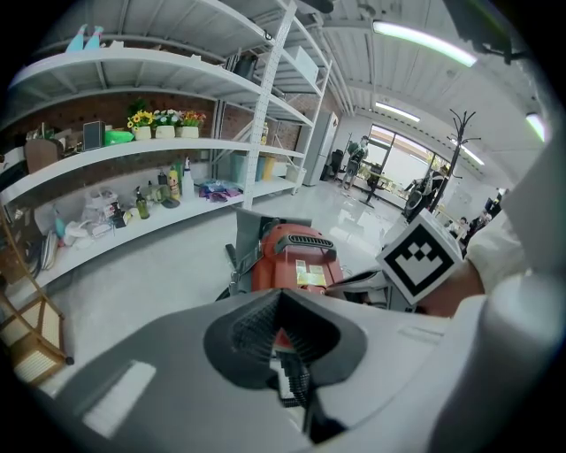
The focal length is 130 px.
* **nearer of point (384,144) and point (342,281):** point (342,281)
* **nearest pick (point (314,162), point (170,183)):** point (170,183)
* **point (314,162) to point (319,183) straight line (meters):** 1.0
* **camera-nearest of point (364,175) and point (319,183):** point (319,183)
